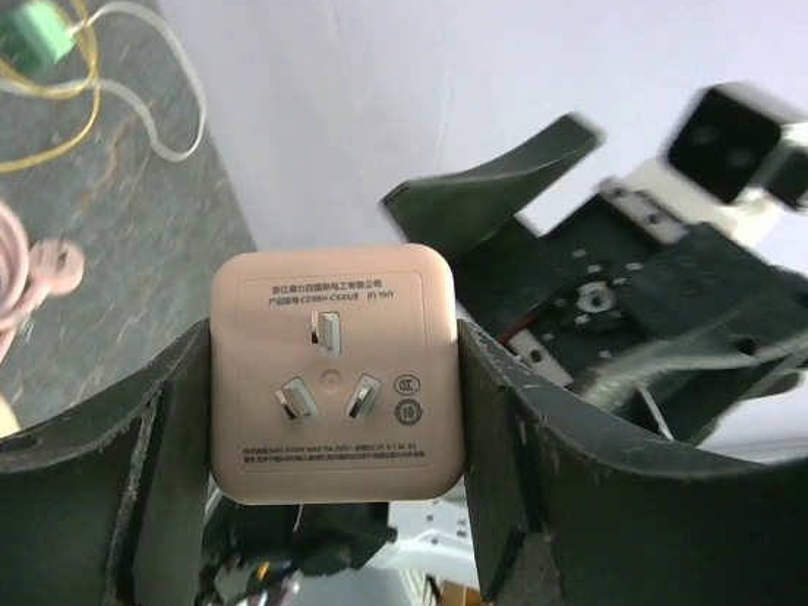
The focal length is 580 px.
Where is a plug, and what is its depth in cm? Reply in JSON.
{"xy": [337, 366], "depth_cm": 12.3}
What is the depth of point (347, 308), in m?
0.126
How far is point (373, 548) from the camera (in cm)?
44.1
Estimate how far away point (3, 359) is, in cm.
35.3
